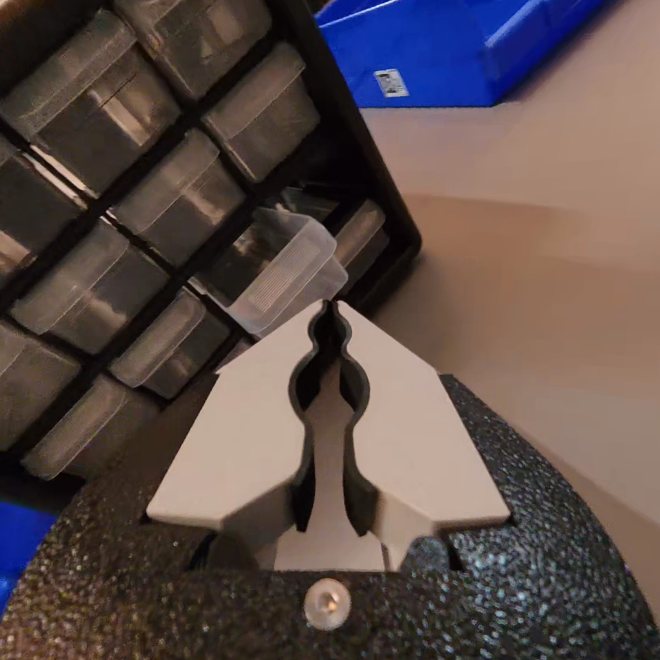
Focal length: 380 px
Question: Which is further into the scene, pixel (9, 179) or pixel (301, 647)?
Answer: I think pixel (9, 179).

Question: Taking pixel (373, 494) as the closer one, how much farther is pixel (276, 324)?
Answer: Estimated 9.7 cm.

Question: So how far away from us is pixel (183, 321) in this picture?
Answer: It's roughly 19.8 cm from the lens.

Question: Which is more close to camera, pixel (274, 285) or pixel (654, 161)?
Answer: That's pixel (274, 285).

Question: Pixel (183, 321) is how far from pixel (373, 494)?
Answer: It's about 15.9 cm.

